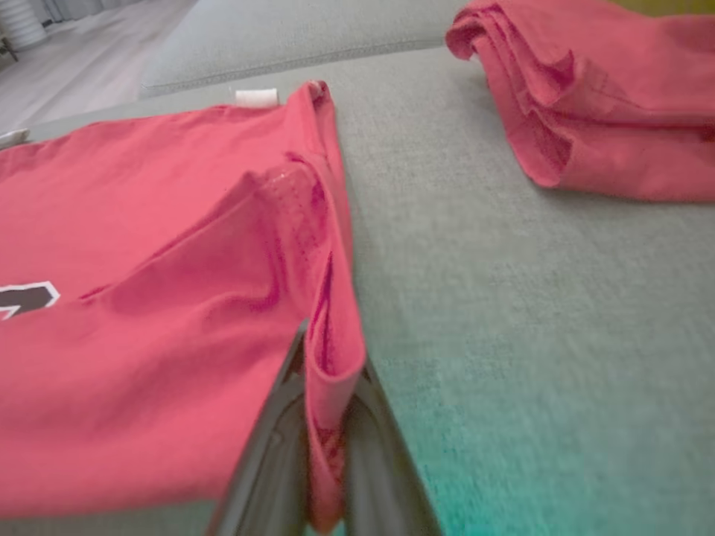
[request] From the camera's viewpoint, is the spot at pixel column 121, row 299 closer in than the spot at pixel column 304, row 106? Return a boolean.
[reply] true
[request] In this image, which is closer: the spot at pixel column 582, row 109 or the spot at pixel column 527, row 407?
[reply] the spot at pixel column 527, row 407
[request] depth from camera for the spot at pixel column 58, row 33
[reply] 101.1 inches
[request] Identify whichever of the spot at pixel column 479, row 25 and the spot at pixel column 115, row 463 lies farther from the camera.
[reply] the spot at pixel column 479, row 25
